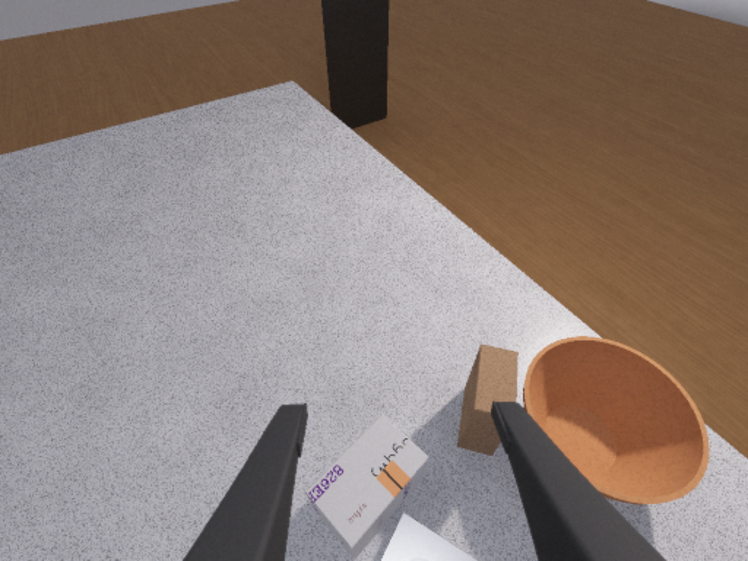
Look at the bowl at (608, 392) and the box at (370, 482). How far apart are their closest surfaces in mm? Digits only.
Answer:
87
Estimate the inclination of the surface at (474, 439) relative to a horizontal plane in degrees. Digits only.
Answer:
90
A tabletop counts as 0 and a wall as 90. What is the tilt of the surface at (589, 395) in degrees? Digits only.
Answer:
55
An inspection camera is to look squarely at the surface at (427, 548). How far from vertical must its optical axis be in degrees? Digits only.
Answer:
0
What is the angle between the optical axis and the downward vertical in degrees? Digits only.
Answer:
41
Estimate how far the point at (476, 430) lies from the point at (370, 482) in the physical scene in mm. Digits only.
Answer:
101
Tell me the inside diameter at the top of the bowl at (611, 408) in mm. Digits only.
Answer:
131
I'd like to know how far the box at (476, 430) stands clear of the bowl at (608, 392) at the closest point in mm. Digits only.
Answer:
9
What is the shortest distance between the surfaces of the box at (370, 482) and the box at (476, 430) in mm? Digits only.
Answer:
45
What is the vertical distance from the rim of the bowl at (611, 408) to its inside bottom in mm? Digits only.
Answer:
67
